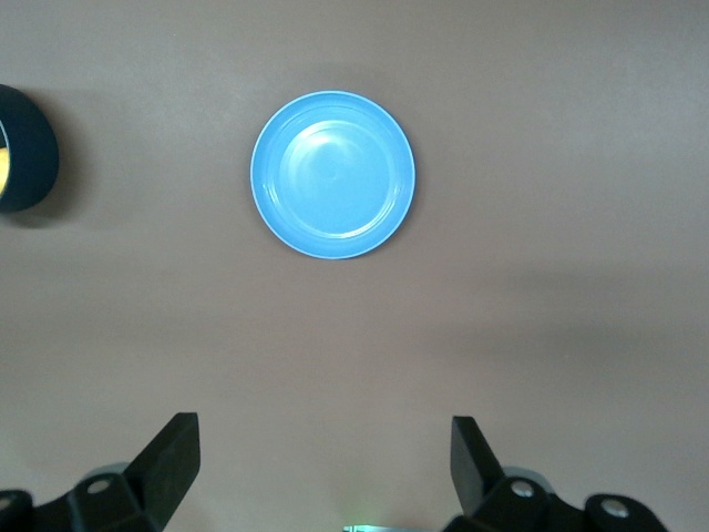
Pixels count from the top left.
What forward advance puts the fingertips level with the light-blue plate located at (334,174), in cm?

38.3 centimetres

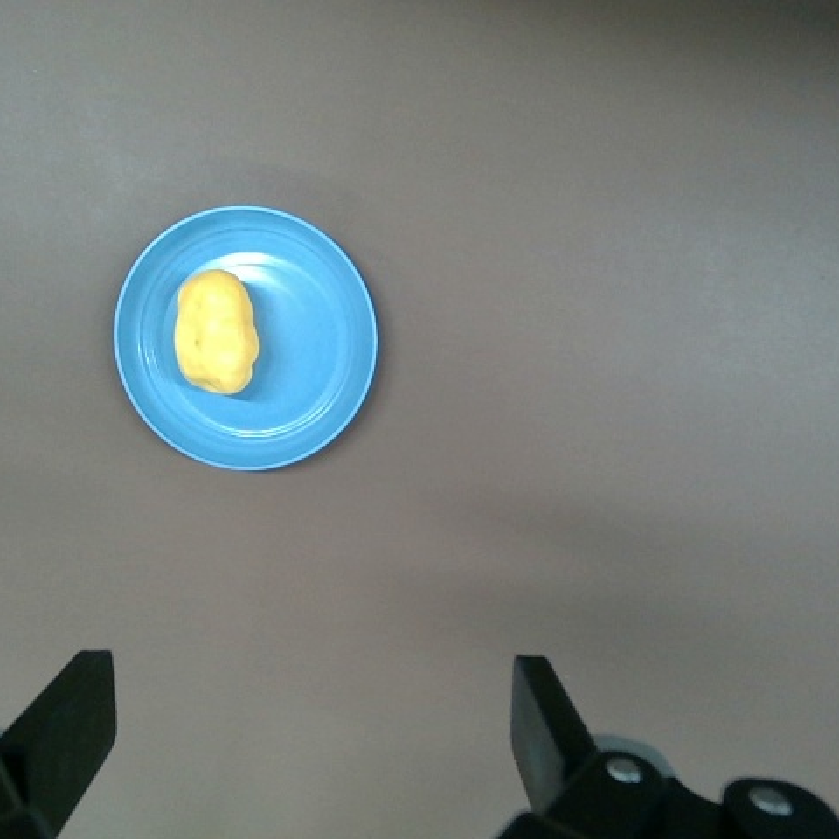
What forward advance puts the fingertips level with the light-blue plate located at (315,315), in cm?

37.3 centimetres

